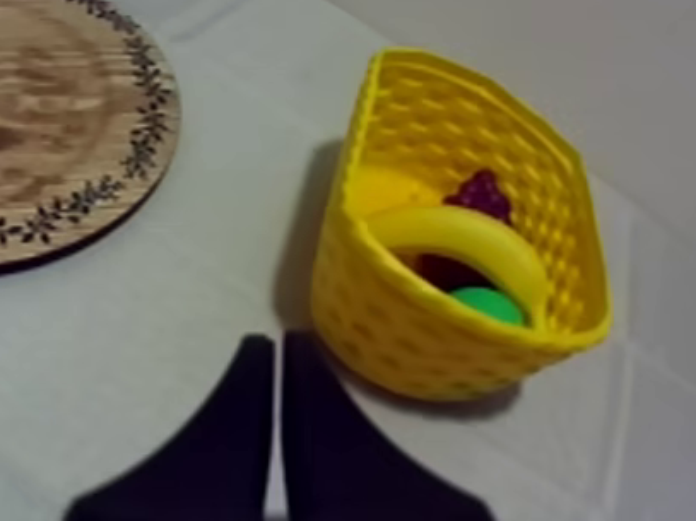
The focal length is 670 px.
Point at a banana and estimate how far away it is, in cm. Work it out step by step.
Location: (450, 231)
Edges: (397, 210), (549, 291)
Size in pixels = √((549 - 397)² + (291 - 210)²) = 172 px
Real size ≈ 10.9 cm
Depth = focal length · real size / size in pixels = 670 · 10.9 / 172 = 42.5 cm
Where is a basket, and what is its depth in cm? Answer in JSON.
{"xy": [443, 127], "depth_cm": 49.0}
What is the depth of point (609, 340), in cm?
49.0
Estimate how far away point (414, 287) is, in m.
0.300
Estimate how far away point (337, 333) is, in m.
0.358
